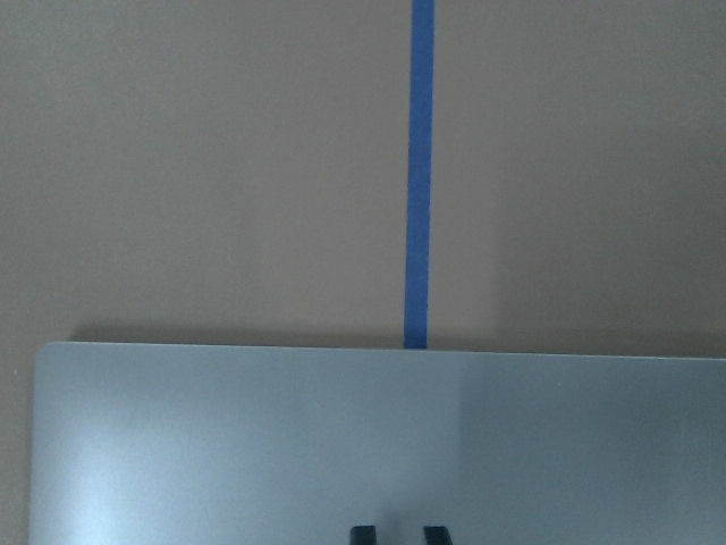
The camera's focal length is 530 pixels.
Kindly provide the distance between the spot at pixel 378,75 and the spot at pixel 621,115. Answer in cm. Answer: 10.8 cm
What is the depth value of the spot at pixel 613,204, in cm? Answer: 22.9 cm
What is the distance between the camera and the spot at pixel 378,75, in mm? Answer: 233 mm
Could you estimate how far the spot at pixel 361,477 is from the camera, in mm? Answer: 216 mm
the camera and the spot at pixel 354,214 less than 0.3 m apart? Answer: yes
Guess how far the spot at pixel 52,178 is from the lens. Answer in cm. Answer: 23.6 cm
